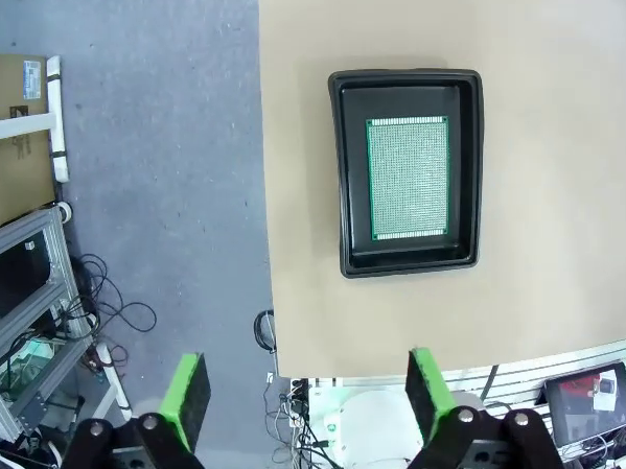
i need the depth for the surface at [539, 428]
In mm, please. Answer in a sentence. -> The camera is 81 mm from the surface at [539, 428].
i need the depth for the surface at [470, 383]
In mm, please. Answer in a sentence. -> The camera is 620 mm from the surface at [470, 383].
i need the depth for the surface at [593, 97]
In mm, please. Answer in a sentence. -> The camera is 321 mm from the surface at [593, 97].
